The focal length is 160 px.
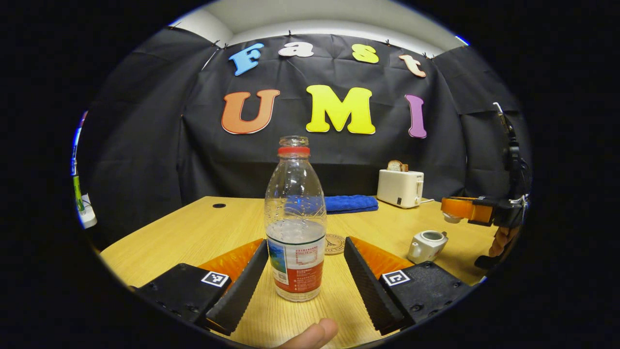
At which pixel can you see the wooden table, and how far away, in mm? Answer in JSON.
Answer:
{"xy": [193, 232], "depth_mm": 272}

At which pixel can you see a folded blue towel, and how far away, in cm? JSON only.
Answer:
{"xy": [349, 203], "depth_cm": 52.4}

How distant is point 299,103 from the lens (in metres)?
0.666

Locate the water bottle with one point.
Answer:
(295, 220)

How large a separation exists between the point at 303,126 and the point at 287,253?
650mm

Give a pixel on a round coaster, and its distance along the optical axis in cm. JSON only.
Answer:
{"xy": [334, 244], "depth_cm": 29.6}

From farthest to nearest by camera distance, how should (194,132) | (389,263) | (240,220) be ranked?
1. (194,132)
2. (240,220)
3. (389,263)

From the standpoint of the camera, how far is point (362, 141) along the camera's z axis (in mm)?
691

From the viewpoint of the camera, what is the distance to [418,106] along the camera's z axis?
2.147ft

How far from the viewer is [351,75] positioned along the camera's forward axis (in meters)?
0.669

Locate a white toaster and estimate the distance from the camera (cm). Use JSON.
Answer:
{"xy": [400, 188], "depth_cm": 54.6}

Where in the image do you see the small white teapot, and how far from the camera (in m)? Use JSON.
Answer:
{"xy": [427, 244], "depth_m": 0.163}

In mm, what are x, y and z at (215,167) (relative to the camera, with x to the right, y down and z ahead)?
(-449, -46, 639)

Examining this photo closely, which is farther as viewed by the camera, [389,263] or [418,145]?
[418,145]

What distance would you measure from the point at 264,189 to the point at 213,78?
83.1 centimetres

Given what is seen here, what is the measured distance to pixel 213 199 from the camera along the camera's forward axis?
0.586 m

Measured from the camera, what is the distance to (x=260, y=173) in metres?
0.673

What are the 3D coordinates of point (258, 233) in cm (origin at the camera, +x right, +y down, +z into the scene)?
(-12.3, 15.8, 33.4)

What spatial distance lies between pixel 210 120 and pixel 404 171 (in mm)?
968

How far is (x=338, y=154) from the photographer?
0.687 metres

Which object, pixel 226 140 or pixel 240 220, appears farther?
pixel 226 140

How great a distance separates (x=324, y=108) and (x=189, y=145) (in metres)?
0.723

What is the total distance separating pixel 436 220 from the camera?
0.374 metres
